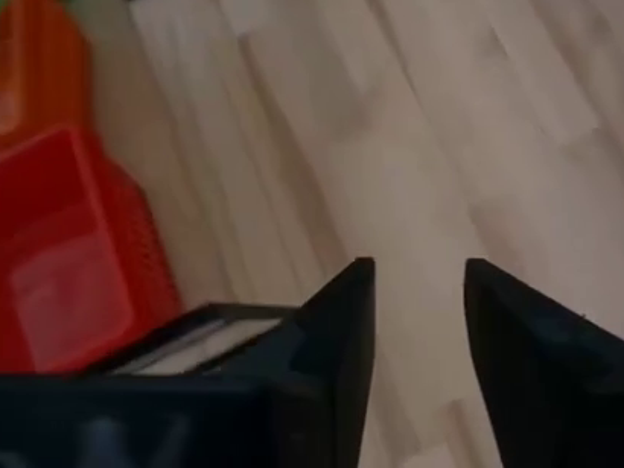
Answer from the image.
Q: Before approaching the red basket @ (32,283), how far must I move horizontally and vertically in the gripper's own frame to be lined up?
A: 0.220 meters to the left, 0.092 meters down
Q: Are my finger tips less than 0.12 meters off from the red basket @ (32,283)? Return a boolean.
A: False
